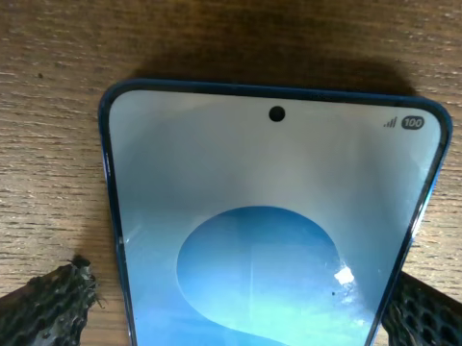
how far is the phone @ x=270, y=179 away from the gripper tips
About 4.0 cm
